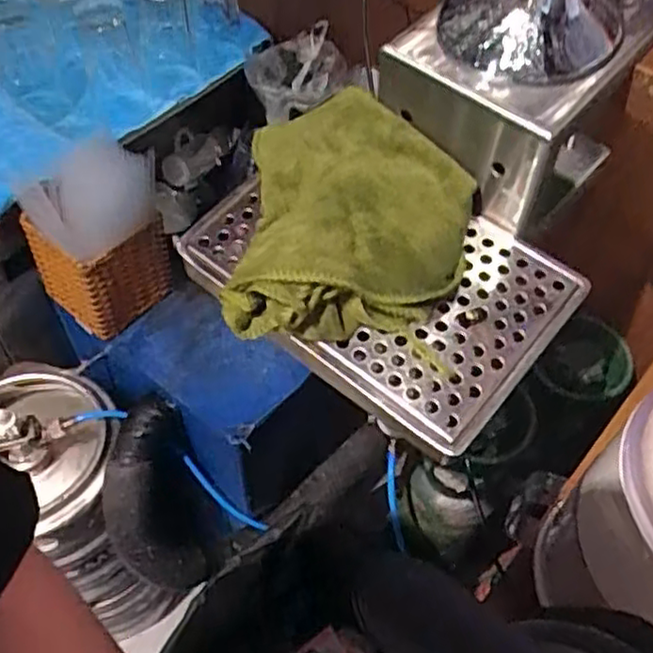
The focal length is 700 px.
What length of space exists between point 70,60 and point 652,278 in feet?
2.44

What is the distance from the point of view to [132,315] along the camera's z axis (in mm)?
903

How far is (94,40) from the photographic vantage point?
81.7 centimetres

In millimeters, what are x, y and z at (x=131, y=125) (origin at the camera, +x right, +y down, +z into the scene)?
(-238, -245, 850)

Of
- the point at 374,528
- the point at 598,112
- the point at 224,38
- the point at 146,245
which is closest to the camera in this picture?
the point at 598,112

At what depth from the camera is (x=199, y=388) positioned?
86.1 cm

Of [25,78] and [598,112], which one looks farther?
[25,78]

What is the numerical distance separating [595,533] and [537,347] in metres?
0.15

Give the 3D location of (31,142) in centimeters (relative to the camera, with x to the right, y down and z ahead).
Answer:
(-35.8, -22.3, 84.6)

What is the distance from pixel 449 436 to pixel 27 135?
27.35 inches

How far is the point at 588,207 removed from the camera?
79.5cm

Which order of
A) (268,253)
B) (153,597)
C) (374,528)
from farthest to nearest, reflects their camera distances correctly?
(153,597), (374,528), (268,253)

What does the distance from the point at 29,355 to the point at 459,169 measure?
2.573 ft

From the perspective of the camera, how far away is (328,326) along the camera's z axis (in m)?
0.43

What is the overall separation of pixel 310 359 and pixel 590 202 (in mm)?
498

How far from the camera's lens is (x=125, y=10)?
0.80 meters

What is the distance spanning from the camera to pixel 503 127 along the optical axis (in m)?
0.43

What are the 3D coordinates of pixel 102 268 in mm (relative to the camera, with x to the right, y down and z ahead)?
(-256, -66, 794)

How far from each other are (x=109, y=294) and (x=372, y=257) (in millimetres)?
514

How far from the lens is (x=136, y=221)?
83.0 cm

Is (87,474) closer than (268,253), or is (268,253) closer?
(268,253)

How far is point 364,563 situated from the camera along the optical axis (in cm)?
105.4
